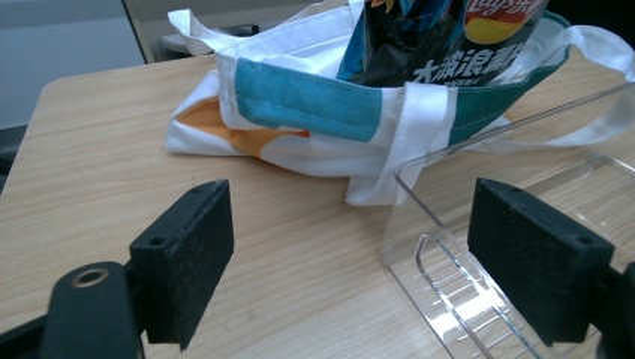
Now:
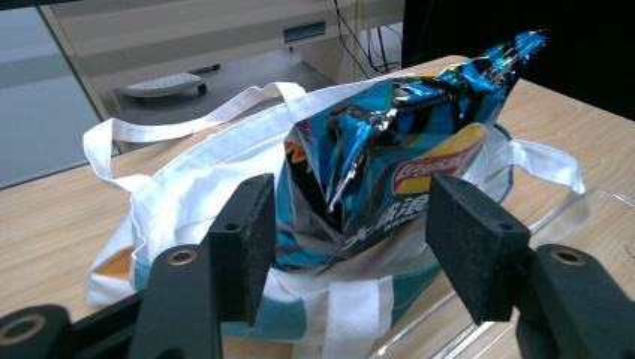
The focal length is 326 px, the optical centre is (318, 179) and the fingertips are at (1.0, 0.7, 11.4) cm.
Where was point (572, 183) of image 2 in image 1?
[626, 71]
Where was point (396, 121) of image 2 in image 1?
out of view
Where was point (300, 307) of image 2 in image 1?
[379, 95]
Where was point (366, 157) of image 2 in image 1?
out of view
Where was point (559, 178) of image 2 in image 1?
[613, 64]
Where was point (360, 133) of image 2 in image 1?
out of view
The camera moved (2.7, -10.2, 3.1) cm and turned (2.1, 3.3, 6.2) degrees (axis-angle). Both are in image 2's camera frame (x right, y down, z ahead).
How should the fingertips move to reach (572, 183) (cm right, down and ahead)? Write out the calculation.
In image 1: (626, 71)
Lens distortion: small
Without the rotation = (626, 71) rotated by (-2.1, -3.3, -6.2) degrees = (577, 59)
Disparity in y = 59 − 183 = -124 px
Pixels from centre = 59 − 179 = -120 px
Depth = (focal length × move down − pixels from centre × move ahead) ÷ disparity = (326 × (-10.2) − (-120) × 3.1) ÷ (-124) = (-3325.2 − (-372)) ÷ (-124) = -2953.2 ÷ (-124) = 23.8 cm
Right of the camera ≈ 18.8 cm
Down from the camera ≈ 0.3 cm
From the fingertips = (right, down, depth) − fingertips = (18.8, 0.3, 23.8) − (1.0, 0.7, 11.4) = (17.8, -0.4, 12.4) cm
Between the fingers? no
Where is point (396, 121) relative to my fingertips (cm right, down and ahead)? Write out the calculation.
In image 1: out of view, so can't triangulate
Depth ≈ 14.5 cm
Right of the camera = (x − centre x) × depth ÷ focal length = (396 − 318) × 14.5 ÷ 326 = 3.5 cm
Down from the camera = (y − centre y) × depth ÷ focal length = (121 − 179) × 14.5 ÷ 326 = -2.6 cm
From the fingertips = (right, down, depth) − fingertips = (3.5, -2.6, 14.5) − (1.0, 0.7, 11.4) = (2.5, -3.3, 3.1) cm
Between the fingers? no
